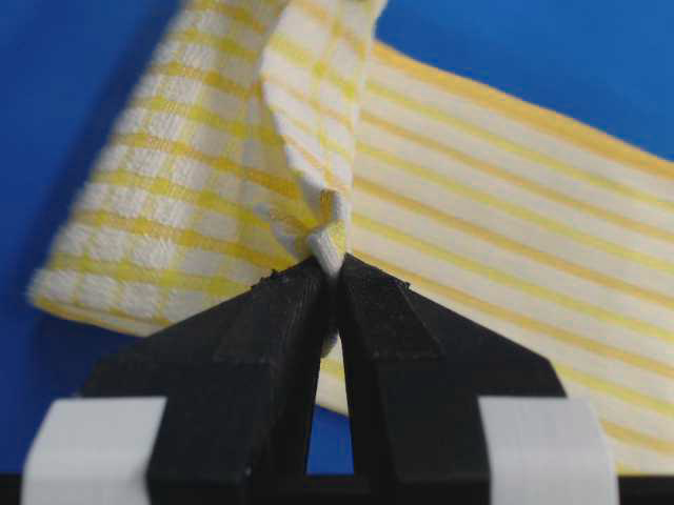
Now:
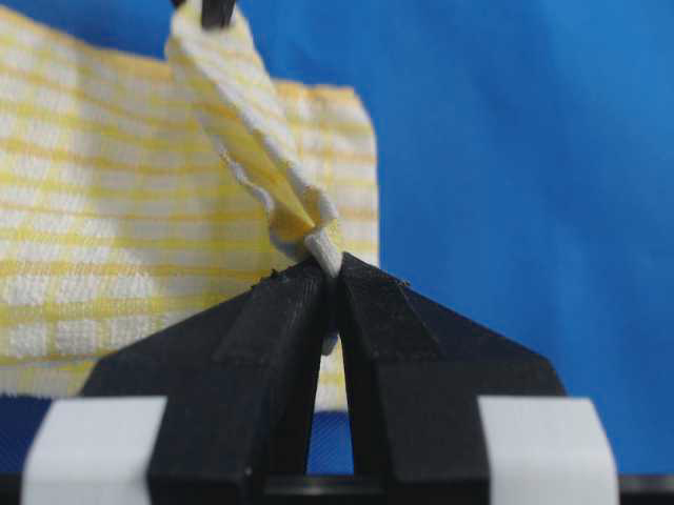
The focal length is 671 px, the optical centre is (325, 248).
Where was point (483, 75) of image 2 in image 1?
out of view
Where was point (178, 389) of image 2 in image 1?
on the gripper
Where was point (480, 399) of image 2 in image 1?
on the gripper
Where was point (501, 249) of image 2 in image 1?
out of view
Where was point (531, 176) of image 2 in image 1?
out of view
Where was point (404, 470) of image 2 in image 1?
on the gripper
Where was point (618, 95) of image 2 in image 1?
out of view
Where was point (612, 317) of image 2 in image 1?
out of view
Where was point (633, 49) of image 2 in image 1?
out of view
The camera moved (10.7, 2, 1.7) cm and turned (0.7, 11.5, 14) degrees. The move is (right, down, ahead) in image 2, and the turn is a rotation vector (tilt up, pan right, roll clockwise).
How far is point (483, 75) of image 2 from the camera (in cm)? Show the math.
In image 1: out of view, so can't triangulate
Depth by eye ≈ 29.1 cm
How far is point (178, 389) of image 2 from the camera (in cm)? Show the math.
In image 1: it moves with the camera, so can't triangulate
Depth by eye ≈ 7.7 cm
